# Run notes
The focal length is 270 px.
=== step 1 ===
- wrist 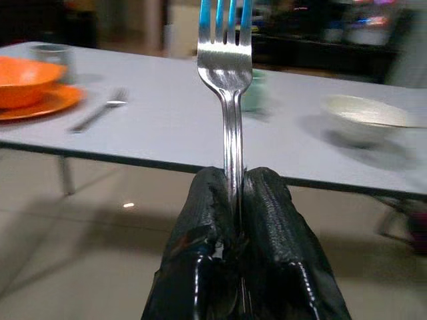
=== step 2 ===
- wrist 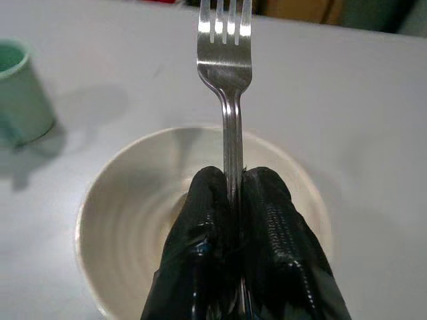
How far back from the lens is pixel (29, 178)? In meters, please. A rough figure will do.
Pixel (29, 178) sits about 0.25 meters away.
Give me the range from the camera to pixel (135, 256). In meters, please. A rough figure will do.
0.20 meters, roughly.
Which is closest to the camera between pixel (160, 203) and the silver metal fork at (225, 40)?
The silver metal fork at (225, 40), I think.
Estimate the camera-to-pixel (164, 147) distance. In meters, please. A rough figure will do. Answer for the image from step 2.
Close to 0.22 meters.
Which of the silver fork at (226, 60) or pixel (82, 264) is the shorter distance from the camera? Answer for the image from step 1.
The silver fork at (226, 60) is closer to the camera.
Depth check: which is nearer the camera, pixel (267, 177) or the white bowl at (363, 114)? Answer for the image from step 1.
Pixel (267, 177) sits closer.
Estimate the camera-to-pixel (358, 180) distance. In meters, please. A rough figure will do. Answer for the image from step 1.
Somewhere near 0.38 meters.
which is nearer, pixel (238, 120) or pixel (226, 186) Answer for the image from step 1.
pixel (226, 186)
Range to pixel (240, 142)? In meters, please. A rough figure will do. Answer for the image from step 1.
Roughly 0.11 meters from the viewpoint.
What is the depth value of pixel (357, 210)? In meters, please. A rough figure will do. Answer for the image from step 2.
Its depth is about 0.26 meters.
